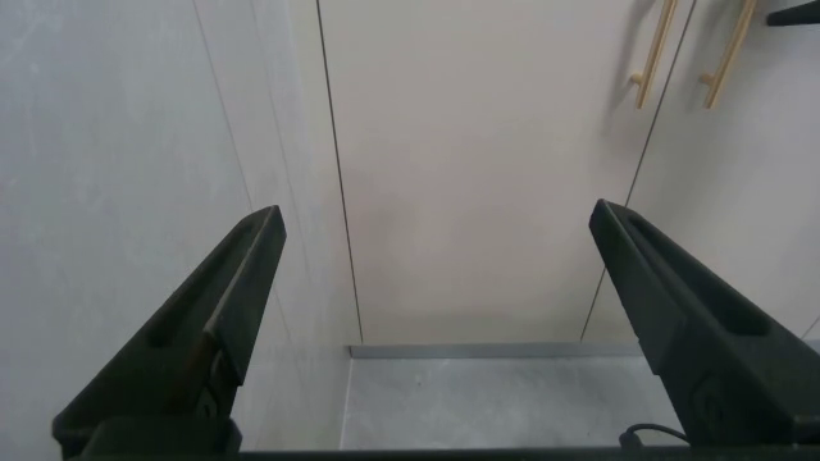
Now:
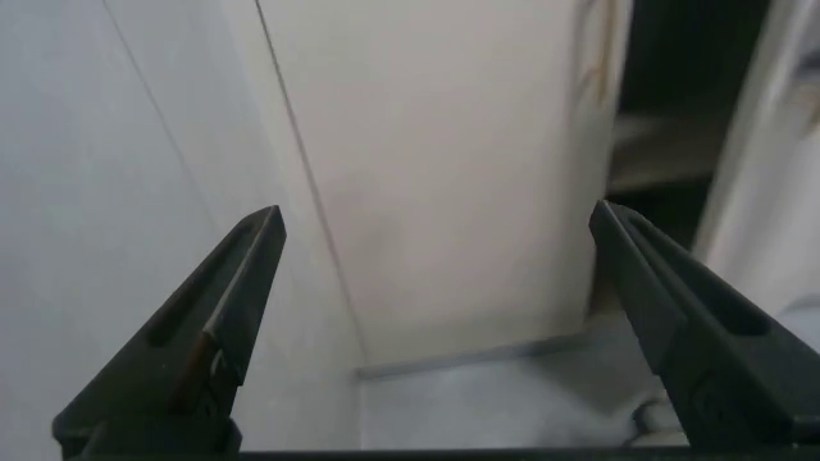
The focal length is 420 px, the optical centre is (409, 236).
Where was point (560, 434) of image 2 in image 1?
[546, 439]
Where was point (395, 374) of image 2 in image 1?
[388, 357]
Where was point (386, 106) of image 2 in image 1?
[420, 84]
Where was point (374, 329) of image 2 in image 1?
[374, 310]
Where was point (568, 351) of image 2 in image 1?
[564, 358]
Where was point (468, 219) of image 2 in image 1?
[485, 211]
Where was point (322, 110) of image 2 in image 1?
[354, 78]
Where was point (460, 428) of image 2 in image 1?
[447, 419]
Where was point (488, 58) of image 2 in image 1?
[533, 47]
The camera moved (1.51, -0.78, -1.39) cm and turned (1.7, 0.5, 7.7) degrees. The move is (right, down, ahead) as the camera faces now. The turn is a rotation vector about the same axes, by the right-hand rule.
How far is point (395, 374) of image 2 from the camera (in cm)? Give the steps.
In image 1: (388, 357)
Lens distortion: small
Without the rotation = (388, 357) rotated by (-1.7, -0.5, -7.7) degrees = (402, 373)
Parallax in x = 402 - 395 = 7 px, too small to triangulate
Estimated depth: about 86.9 cm
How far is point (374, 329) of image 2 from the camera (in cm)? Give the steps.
In image 1: (374, 310)
Lens distortion: small
Without the rotation = (374, 310) rotated by (-1.7, -0.5, -7.7) degrees = (381, 327)
Parallax in x = 381 - 374 = 7 px, too small to triangulate
Estimated depth: about 83.3 cm
